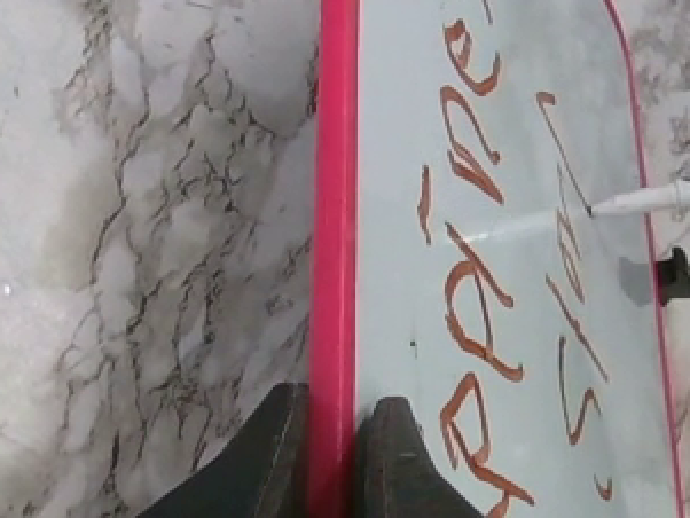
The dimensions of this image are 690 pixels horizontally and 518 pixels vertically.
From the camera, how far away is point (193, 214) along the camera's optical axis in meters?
0.35

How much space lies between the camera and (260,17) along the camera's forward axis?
39.8 cm

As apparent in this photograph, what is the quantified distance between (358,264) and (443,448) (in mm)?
42

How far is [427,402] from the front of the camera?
166mm

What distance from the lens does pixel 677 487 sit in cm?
37.2

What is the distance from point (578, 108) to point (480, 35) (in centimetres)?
10.6

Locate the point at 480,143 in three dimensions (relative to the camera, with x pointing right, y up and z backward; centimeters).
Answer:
(3.3, 2.8, -22.1)

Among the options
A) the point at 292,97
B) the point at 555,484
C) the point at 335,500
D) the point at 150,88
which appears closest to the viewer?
the point at 335,500

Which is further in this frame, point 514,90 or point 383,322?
point 514,90

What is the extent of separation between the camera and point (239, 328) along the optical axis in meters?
0.34

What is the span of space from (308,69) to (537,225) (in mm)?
177

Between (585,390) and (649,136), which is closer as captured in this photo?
(585,390)

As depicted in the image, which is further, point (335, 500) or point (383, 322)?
point (383, 322)

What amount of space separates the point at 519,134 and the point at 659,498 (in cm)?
16.6

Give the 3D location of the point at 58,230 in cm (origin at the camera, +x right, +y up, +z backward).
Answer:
(-10.2, 1.0, -32.4)

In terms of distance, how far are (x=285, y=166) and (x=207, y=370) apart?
9.5 centimetres

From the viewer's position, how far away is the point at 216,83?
37.6cm

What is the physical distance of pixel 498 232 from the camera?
0.22 metres

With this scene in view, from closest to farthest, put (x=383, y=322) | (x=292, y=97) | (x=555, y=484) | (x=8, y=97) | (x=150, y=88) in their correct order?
1. (x=383, y=322)
2. (x=555, y=484)
3. (x=8, y=97)
4. (x=150, y=88)
5. (x=292, y=97)

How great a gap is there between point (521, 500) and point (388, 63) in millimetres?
101

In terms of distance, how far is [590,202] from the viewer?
31.8 cm

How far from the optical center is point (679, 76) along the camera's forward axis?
0.51 m

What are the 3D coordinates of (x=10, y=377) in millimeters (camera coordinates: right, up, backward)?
(-111, -39, -299)
